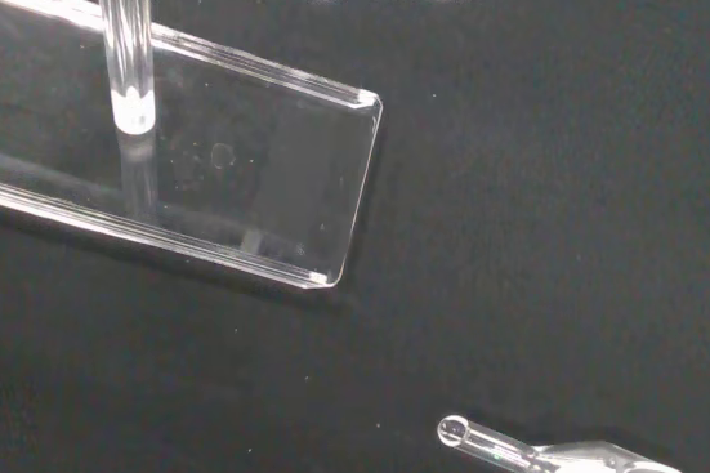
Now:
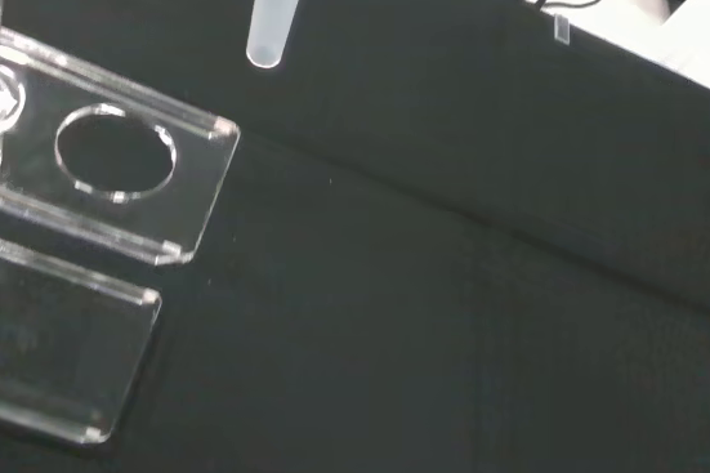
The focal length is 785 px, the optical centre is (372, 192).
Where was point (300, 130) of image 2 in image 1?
out of view
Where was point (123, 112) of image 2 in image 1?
out of view
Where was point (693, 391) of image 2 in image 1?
out of view
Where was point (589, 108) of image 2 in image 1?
out of view
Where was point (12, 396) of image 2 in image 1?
[211, 231]
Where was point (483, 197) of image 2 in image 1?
out of view
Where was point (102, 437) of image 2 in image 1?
[330, 282]
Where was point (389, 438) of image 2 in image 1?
[703, 282]
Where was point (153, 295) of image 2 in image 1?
[371, 97]
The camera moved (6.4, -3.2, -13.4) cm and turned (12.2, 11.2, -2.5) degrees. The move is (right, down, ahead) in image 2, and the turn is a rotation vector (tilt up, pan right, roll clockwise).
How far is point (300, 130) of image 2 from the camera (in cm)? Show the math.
In image 1: out of view, so can't triangulate
Depth ≈ 62.2 cm
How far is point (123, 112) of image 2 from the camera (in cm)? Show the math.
In image 1: out of view, so can't triangulate
Depth ≈ 32.1 cm
